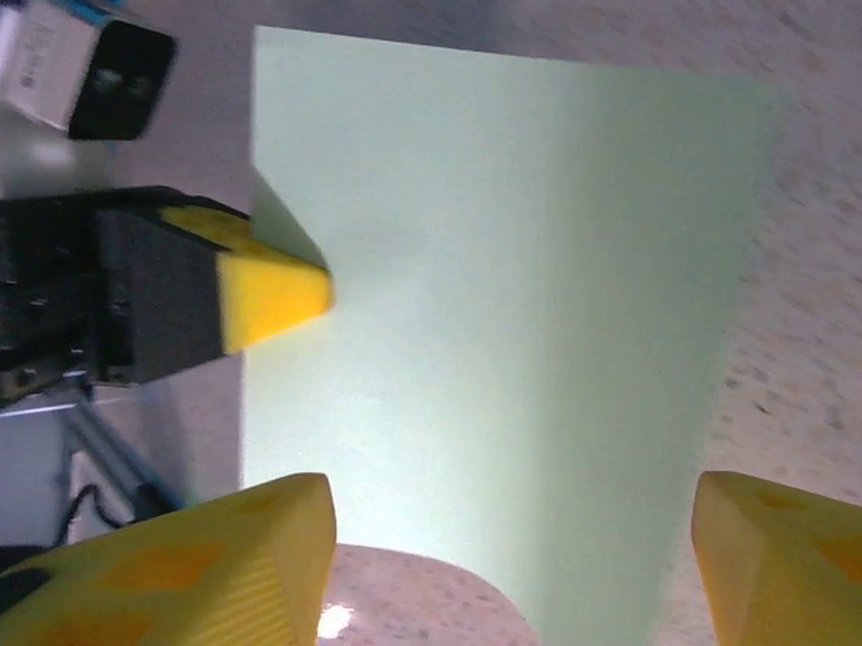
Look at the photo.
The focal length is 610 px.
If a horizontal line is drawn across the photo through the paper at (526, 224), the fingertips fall below it.
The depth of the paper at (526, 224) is 8 inches.
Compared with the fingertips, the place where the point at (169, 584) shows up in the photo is lower.
